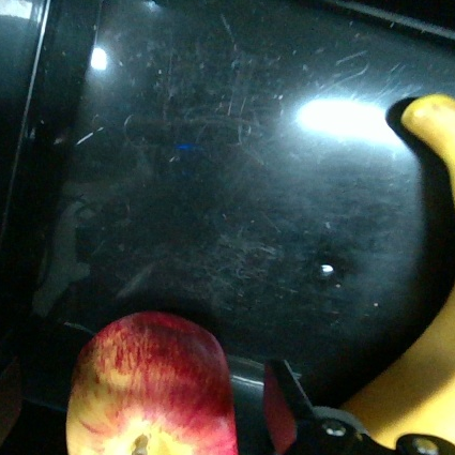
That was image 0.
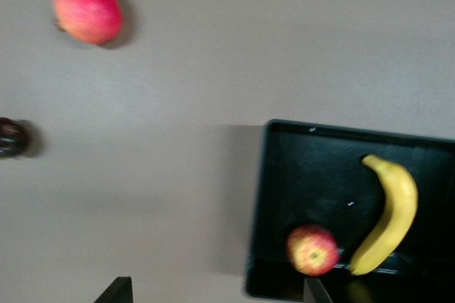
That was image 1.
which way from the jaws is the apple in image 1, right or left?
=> right
